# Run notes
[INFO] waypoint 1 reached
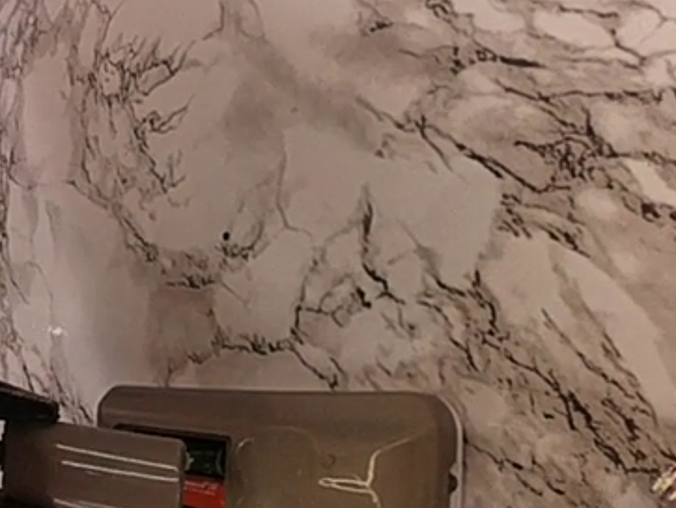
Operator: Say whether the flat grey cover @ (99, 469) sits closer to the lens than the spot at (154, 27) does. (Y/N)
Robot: Y
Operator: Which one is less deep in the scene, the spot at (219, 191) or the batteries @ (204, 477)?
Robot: batteries @ (204, 477)
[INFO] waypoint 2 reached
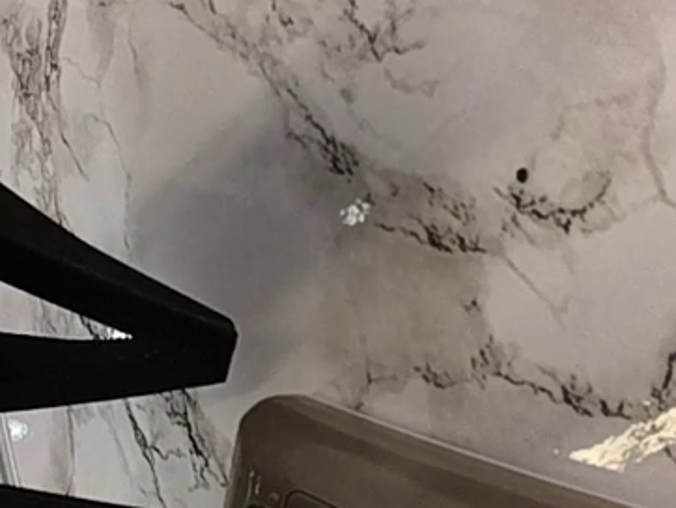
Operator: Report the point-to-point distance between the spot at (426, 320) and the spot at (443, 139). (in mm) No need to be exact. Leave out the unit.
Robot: 36
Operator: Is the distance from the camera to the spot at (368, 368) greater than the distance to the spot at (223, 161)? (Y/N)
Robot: N
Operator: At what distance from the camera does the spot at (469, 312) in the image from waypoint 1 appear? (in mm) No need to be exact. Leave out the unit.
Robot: 151
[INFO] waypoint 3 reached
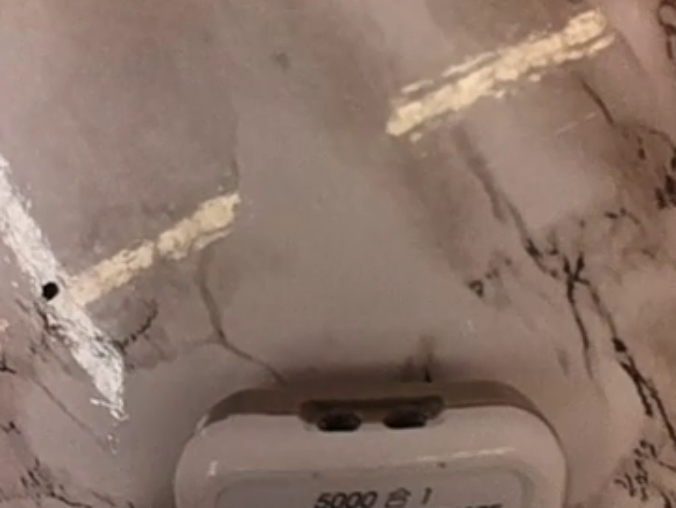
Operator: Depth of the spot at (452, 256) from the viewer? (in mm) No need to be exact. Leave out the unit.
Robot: 89
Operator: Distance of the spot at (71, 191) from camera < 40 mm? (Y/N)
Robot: N
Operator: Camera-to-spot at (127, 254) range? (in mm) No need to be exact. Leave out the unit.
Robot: 88
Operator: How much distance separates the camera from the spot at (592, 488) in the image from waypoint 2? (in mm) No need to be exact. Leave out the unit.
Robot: 99
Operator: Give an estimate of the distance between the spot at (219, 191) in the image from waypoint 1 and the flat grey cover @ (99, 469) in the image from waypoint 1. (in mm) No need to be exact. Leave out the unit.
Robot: 108
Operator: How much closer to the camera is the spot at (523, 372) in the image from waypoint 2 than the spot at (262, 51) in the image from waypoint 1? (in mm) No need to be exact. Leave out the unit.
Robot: 115
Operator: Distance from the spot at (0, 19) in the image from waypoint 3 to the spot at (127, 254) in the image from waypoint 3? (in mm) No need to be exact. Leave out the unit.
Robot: 39
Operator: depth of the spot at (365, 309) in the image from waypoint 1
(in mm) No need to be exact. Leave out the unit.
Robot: 170
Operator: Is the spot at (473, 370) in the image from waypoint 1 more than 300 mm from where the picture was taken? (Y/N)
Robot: N
